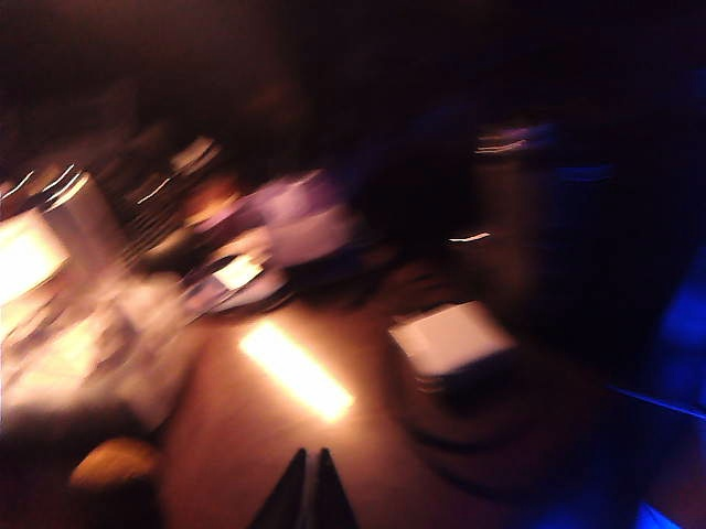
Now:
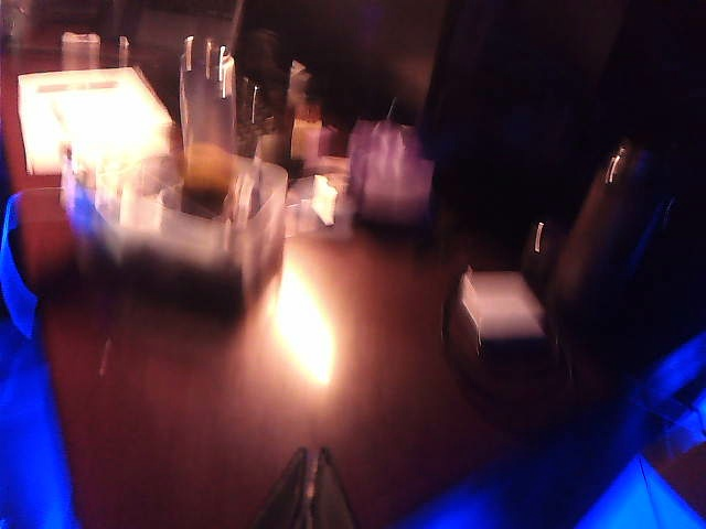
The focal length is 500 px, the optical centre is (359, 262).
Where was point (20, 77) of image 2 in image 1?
out of view
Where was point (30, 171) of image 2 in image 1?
out of view
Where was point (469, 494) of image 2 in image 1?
out of view
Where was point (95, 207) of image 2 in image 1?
out of view
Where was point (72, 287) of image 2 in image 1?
out of view
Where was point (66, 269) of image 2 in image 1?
out of view
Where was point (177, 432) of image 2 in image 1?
out of view
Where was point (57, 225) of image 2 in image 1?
out of view
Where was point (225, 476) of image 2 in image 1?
out of view
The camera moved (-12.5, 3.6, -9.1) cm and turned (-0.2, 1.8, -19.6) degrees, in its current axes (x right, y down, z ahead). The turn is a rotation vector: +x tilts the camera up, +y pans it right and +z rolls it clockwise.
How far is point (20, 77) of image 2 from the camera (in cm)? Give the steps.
Match in image 1: out of view, so can't triangulate
Depth ≈ 105.6 cm
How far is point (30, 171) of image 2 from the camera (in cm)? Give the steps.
Match in image 1: out of view, so can't triangulate
Depth ≈ 77.0 cm
